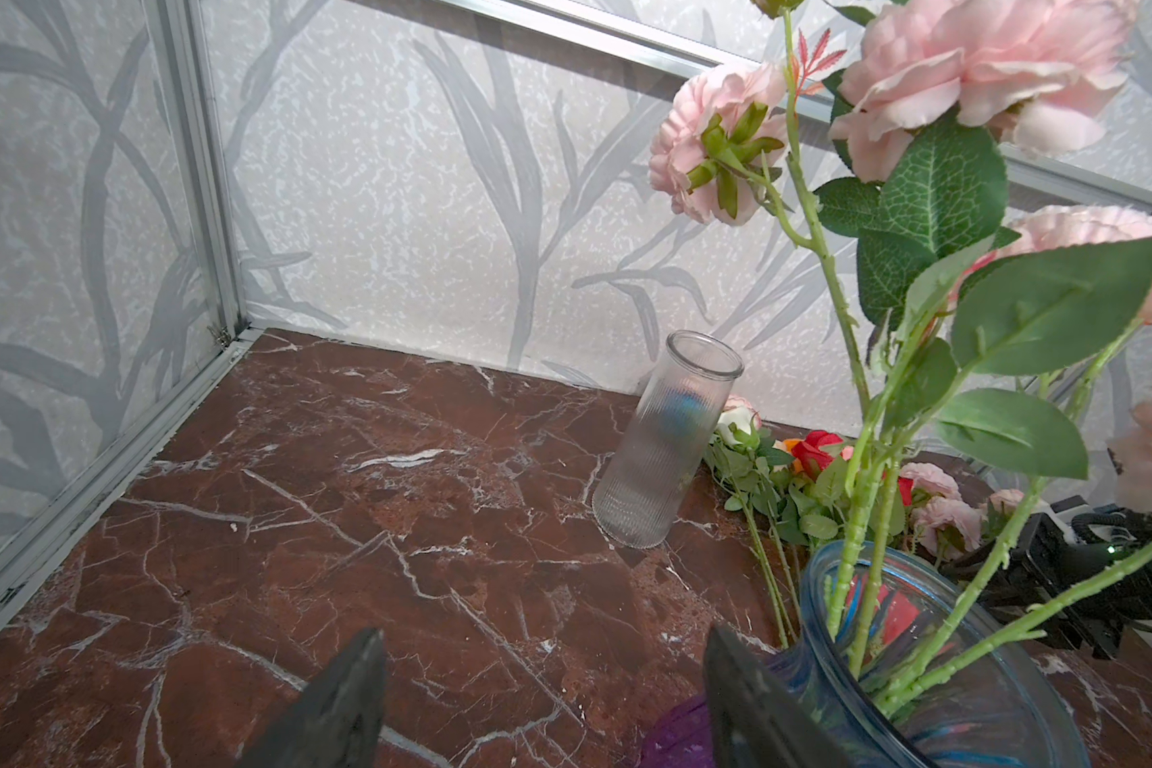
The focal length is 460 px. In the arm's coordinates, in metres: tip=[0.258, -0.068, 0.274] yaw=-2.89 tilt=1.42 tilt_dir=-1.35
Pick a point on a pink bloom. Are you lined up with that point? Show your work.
Pink bloom: at (1019, 55)
Going straight down, the gripper lands: below the picture
Offset right in the picture ≈ 0.121 m
Offset up in the picture ≈ 0.123 m
Picture right, in the arm's axes = (cos(yaw), sin(yaw)) = (cos(-2.89), sin(-2.89)) = (-0.969, -0.249)
Picture up, in the arm's axes = (-sin(yaw), cos(yaw)) = (0.249, -0.969)
Move = offset right × picture right + offset up × picture up = 0.121 × (-0.969, -0.249) + 0.123 × (0.249, -0.969) = (-0.087, -0.149) m
Target = tip + move = (0.258, -0.068) + (-0.087, -0.149) = (0.171, -0.217) m
Length of the move = √((-0.087)² + (-0.149)²) = 0.173 m
Lined up (within 0.02 m)? 0.173 ≥ 0.02, so no
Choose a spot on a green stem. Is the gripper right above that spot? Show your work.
Green stem: at (1019, 629)
Going straight down, the gripper lands: below the picture
Offset right in the picture ≈ 0.218 m
Offset up in the picture ≈ 0.052 m
Picture right, in the arm's axes = (cos(yaw), sin(yaw)) = (cos(-2.89), sin(-2.89)) = (-0.969, -0.249)
Picture up, in the arm's axes = (-sin(yaw), cos(yaw)) = (0.249, -0.969)
Move = offset right × picture right + offset up × picture up = 0.218 × (-0.969, -0.249) + 0.052 × (0.249, -0.969) = (-0.198, -0.105) m
Target = tip + move = (0.258, -0.068) + (-0.198, -0.105) = (0.060, -0.173) m
Length of the move = √((-0.198)² + (-0.105)²) = 0.224 m
Lined up (within 0.02 m)? 0.224 ≥ 0.02, so no
